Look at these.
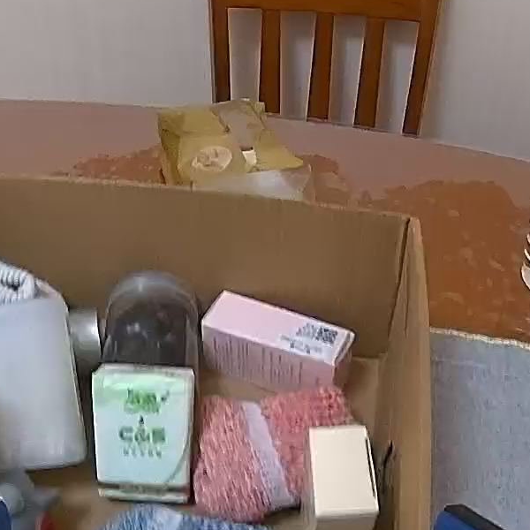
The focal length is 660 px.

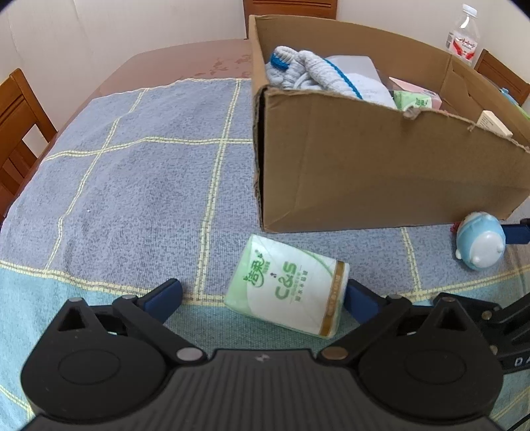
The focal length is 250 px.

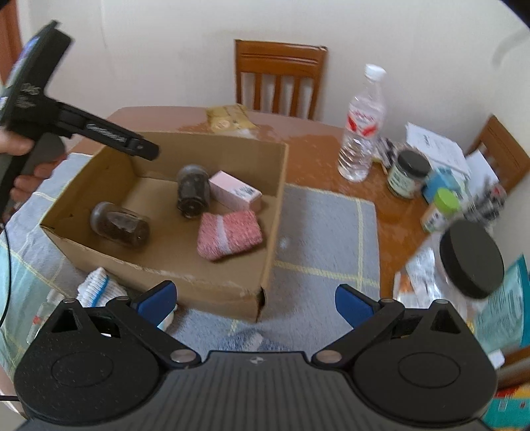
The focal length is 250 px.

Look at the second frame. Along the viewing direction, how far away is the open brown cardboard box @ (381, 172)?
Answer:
4.4 inches
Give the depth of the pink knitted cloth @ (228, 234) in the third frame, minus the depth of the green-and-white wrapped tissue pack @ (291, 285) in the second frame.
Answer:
7.0 inches
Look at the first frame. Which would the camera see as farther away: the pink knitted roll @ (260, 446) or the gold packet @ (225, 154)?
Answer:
the gold packet
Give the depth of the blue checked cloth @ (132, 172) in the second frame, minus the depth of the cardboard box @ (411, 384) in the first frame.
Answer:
-2.1 inches
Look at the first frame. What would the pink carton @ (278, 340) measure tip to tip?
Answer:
3.1 inches
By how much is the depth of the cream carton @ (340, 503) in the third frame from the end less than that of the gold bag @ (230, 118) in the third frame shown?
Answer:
8.3 inches
